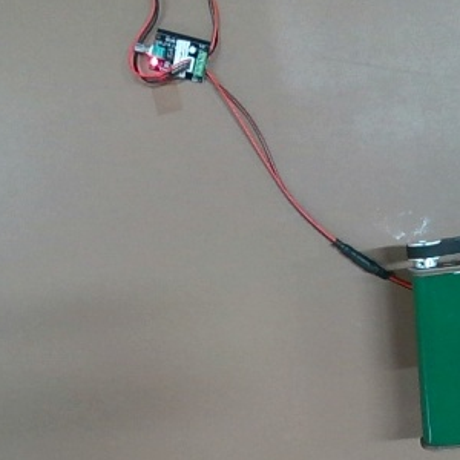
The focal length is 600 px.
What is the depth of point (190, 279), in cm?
56.5
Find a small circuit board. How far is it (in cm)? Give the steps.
Location: (178, 52)
Edge pixels: (151, 49), (206, 62)
Apparent size = √((206 − 151)² + (62 − 49)²) = 57 px
Physical size ≈ 5.0 cm
Distance from the camera = focal length × physical size / apparent size = 600 × 5.0 / 57 = 52.6 cm
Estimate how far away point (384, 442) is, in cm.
58.3
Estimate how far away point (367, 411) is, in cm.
57.8
